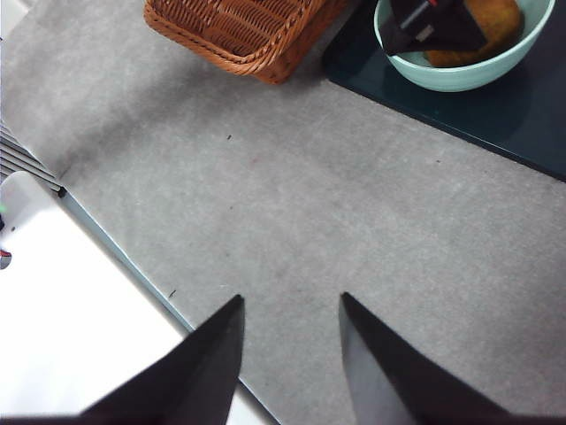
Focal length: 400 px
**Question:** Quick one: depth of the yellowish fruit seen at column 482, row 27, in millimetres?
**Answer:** Around 280 mm.

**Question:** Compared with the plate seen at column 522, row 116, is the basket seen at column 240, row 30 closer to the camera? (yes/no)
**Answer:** No.

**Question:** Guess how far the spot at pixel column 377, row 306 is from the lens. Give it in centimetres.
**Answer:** Around 28.9 cm.

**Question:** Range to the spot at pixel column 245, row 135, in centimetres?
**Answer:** Around 39.0 cm.

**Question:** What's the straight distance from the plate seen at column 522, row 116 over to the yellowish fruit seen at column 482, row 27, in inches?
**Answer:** Around 2.8 in.

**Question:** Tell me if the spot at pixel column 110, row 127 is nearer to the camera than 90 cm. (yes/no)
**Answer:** Yes.

